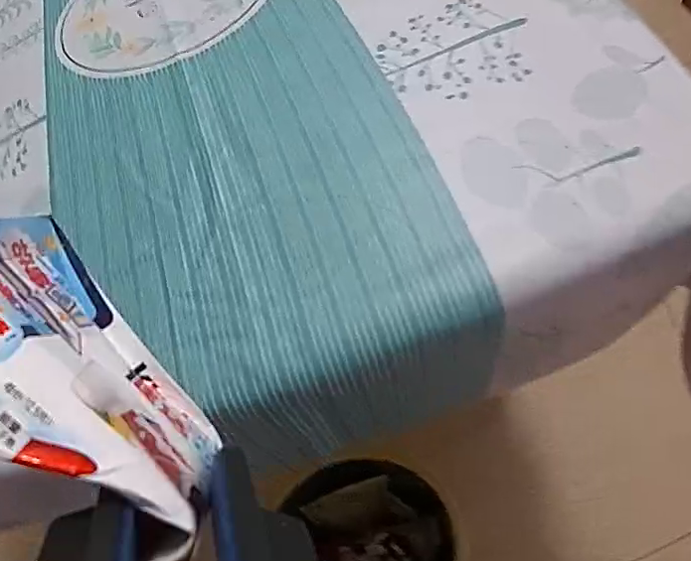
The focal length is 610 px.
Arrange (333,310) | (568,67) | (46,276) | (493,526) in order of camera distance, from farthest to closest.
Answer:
1. (493,526)
2. (568,67)
3. (333,310)
4. (46,276)

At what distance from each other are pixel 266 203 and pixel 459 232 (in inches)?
4.22

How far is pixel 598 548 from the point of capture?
790 millimetres

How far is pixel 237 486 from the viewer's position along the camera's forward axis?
106mm

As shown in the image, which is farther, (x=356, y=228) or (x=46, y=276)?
(x=356, y=228)

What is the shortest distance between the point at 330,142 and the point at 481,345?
0.140 m

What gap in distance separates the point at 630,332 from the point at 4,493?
915 millimetres

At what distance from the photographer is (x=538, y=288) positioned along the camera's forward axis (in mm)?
289

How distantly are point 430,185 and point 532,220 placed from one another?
0.190 feet

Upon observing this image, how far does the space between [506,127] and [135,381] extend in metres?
0.274

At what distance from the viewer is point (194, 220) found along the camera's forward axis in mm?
337

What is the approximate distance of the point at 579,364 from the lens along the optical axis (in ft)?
2.980

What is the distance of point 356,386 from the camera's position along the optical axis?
300mm

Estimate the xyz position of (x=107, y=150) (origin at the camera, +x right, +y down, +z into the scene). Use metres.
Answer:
(-0.155, -0.089, 0.377)

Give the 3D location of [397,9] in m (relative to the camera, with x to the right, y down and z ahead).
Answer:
(0.044, -0.182, 0.386)

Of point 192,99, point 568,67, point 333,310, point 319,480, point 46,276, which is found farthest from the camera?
point 319,480

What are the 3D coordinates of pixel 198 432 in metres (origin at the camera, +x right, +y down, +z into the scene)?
(-0.031, 0.033, 0.124)

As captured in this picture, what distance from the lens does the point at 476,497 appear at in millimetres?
851

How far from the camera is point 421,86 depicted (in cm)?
35.2

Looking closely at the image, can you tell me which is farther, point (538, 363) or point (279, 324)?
point (538, 363)

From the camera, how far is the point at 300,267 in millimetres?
313

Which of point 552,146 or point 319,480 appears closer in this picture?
point 552,146

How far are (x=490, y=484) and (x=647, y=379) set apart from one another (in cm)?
30.5
